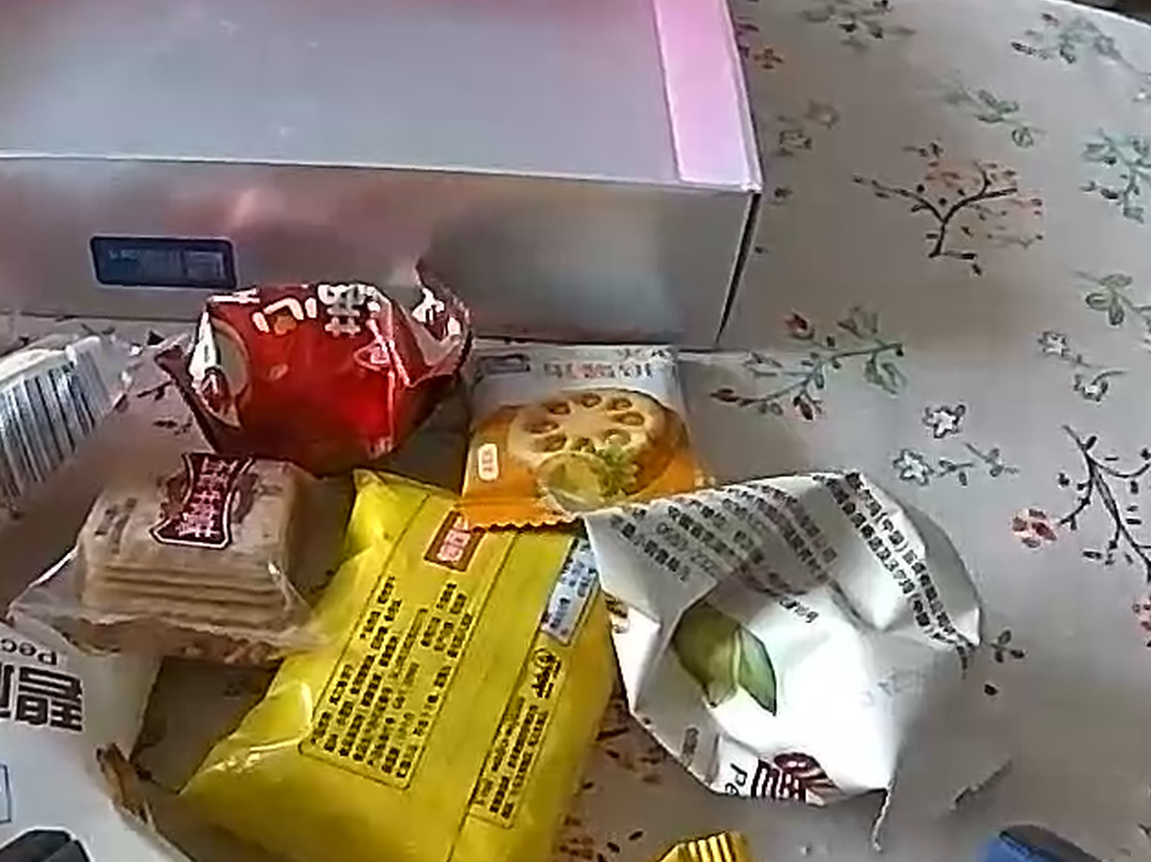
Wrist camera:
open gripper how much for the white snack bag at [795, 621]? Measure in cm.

~5.8 centimeters.

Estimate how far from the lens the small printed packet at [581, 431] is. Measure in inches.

~10.2 inches.

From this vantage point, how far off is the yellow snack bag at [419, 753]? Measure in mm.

~213 millimeters.

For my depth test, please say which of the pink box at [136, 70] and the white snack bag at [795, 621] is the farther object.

The pink box.

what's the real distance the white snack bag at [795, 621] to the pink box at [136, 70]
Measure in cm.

~26.6 centimeters.

